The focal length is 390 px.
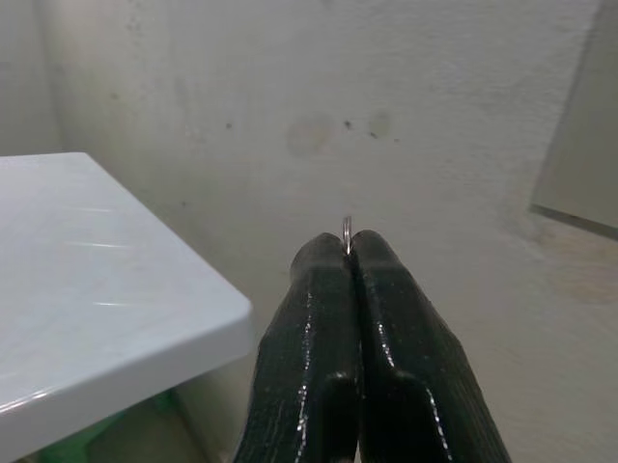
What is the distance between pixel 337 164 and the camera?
41.1cm

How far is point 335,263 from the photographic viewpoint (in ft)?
0.257

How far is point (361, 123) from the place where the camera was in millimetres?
375

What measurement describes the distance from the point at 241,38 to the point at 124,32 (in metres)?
0.498

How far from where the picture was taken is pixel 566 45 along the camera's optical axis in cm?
23.5

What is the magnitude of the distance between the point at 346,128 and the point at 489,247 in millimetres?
179

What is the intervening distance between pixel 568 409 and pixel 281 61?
423 mm

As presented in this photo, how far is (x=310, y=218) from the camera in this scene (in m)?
0.464

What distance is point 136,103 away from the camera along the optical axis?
2.869ft

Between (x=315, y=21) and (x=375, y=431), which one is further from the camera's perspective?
(x=315, y=21)

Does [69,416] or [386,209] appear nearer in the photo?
[69,416]

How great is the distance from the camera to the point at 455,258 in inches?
12.54

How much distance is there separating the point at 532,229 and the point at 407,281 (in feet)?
0.777

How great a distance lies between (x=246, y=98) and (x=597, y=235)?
42.6 centimetres

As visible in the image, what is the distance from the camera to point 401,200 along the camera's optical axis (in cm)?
35.3

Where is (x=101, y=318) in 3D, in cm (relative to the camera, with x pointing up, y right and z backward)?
(-8.1, -17.8, -33.7)

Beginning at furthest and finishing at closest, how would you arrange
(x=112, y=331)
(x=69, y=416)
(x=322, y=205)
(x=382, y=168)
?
(x=322, y=205) > (x=382, y=168) > (x=112, y=331) > (x=69, y=416)

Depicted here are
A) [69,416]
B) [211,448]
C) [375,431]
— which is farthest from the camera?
[211,448]

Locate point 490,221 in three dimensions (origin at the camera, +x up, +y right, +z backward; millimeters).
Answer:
(3, 135, -291)

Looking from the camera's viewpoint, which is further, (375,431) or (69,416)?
(69,416)

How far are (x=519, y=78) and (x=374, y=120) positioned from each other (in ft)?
0.427

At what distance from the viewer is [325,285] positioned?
0.071 m

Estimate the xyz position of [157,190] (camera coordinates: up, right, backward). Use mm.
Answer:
(78, -336, -878)
